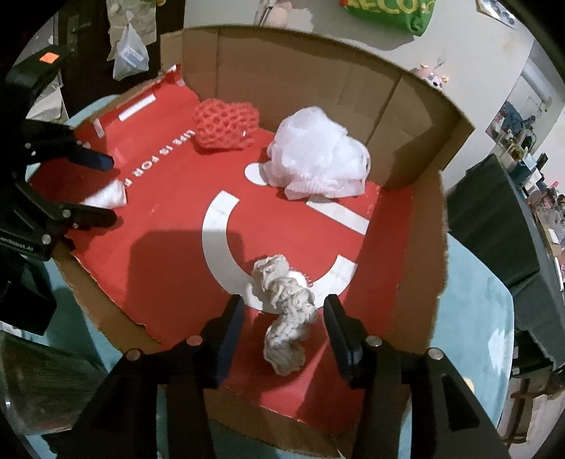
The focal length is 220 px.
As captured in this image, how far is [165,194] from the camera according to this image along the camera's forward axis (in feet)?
0.582

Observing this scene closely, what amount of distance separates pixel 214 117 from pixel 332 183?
0.413ft

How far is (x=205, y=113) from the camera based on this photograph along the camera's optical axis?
16.8cm

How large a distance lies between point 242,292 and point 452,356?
22.0cm

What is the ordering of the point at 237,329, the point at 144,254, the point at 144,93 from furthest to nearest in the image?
the point at 144,93 > the point at 144,254 > the point at 237,329

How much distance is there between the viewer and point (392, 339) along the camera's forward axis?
4.39 inches

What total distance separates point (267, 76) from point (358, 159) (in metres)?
0.145

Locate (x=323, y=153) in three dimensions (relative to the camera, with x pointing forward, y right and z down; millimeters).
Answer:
(161, 33, -73)

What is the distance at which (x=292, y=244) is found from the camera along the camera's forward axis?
179mm

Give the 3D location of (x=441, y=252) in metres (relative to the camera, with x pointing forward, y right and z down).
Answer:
(0.108, 0.098, 0.004)

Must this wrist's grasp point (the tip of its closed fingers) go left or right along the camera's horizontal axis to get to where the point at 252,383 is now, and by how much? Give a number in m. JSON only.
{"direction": "left", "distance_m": 0.021}

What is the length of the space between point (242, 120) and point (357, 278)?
187 millimetres

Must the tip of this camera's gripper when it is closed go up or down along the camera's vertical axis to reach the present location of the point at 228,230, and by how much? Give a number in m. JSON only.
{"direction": "up", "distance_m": 0.049}

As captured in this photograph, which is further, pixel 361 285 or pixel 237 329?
pixel 361 285

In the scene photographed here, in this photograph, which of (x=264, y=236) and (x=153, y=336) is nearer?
(x=153, y=336)

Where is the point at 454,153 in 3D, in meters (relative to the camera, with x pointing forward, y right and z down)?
(0.133, 0.150, -0.080)

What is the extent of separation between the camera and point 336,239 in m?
0.190

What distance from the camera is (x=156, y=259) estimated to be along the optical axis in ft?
0.482

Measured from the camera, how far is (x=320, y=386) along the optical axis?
0.124 m

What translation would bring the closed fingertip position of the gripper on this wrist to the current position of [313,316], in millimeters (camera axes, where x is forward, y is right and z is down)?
(-16, 15, 3)

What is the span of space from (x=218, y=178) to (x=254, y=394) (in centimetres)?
18.6

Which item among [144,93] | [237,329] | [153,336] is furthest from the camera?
[144,93]

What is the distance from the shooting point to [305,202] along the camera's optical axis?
8.01 inches

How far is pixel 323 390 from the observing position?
4.80 inches

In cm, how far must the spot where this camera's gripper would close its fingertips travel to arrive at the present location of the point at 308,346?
4.0

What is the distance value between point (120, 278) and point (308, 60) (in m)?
0.261

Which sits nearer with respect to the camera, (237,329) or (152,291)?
(237,329)
